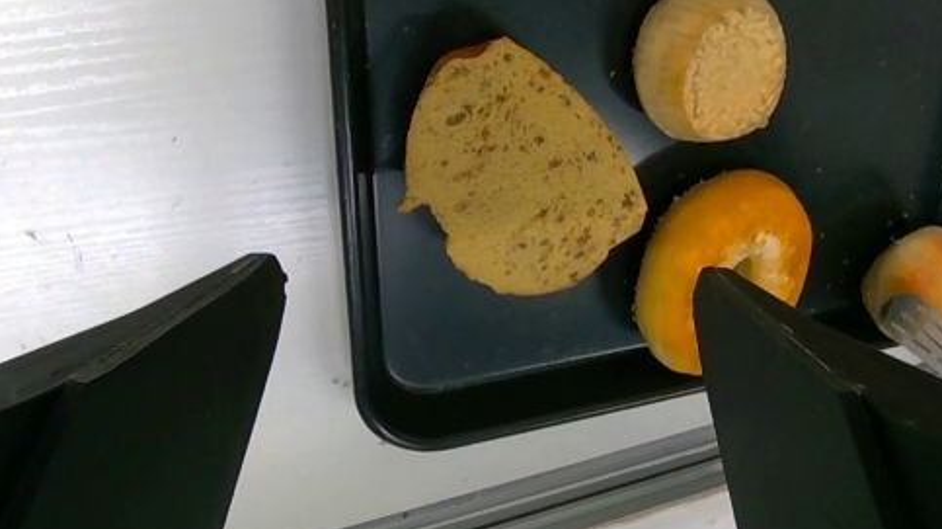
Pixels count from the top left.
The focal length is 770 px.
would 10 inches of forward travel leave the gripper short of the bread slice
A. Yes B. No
B

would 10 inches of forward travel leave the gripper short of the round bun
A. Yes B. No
B

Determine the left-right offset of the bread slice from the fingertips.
0.3 inches to the right

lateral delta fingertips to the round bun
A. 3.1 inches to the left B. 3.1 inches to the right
B

